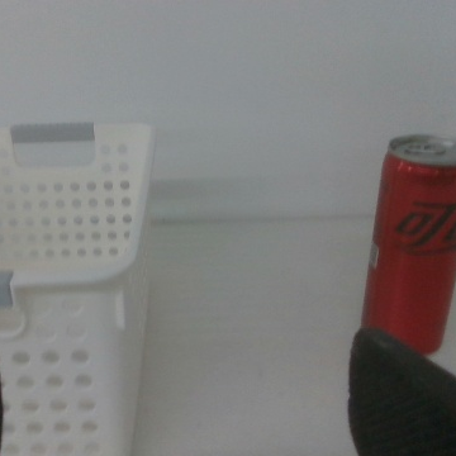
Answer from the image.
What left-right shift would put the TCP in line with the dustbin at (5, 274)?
left 70 mm
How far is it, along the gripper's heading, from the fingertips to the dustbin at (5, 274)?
approx. 127 mm
